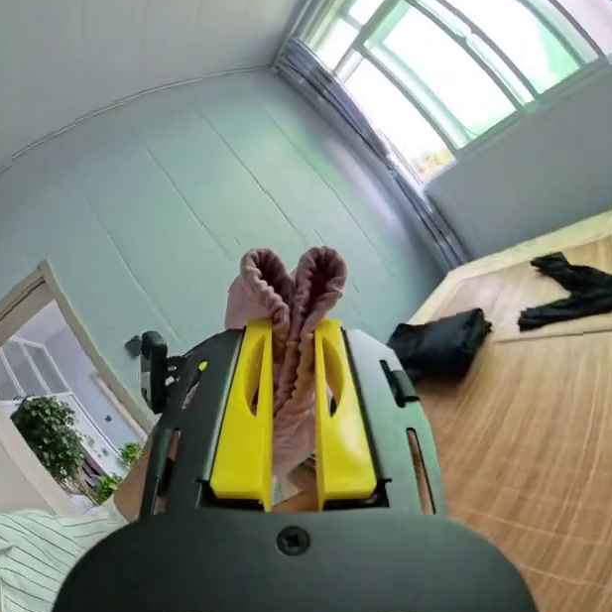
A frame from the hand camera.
[INFO] distant one of pixel (269, 204), pixel (474, 317): pixel (269, 204)
[INFO] depth at pixel (446, 185): 2.18 metres
[INFO] pixel (424, 141) z-depth: 2.19 metres
[INFO] Euclidean pixel (135, 282)–pixel (474, 317): 1.75 metres
[INFO] pixel (471, 105) depth estimate: 1.72 metres
[INFO] distance between pixel (269, 204) and pixel (351, 314): 1.04 metres
